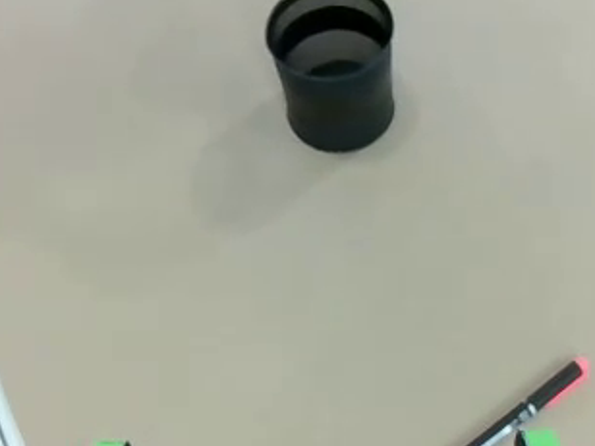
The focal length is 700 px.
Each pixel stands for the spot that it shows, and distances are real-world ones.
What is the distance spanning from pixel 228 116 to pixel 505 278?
0.24 metres

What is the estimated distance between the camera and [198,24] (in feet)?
1.90

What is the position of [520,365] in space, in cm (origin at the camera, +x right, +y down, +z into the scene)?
(14.6, 9.3, 43.8)

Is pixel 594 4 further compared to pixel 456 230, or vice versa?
pixel 594 4

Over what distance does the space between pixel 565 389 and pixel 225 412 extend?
22.5 centimetres

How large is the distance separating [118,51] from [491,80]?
311 millimetres

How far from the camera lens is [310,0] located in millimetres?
466

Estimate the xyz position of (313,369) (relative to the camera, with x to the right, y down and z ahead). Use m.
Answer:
(0.011, 0.097, 0.456)

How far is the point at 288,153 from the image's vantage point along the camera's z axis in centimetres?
51.9

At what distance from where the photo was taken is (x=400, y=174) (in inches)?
19.73

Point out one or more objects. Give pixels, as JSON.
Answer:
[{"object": "black pen", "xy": [505, 429]}]

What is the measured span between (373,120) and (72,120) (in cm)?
25.0

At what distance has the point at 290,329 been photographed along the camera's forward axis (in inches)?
18.44

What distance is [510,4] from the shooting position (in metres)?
0.55

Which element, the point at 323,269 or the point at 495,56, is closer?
the point at 323,269

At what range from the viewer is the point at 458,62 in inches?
20.93

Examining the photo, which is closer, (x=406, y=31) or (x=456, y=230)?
(x=456, y=230)

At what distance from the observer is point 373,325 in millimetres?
462
